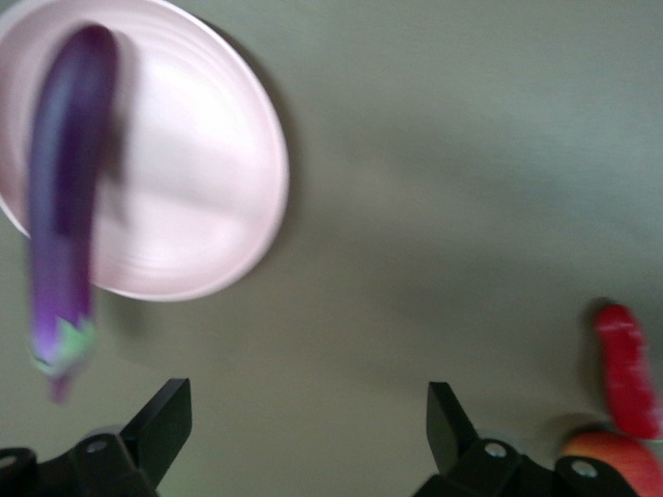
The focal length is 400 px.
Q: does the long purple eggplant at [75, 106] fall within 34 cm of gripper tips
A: Yes
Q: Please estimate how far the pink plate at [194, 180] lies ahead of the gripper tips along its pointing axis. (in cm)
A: 12.5 cm
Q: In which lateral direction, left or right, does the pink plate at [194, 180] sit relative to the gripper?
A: Left
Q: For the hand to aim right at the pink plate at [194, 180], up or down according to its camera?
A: Up
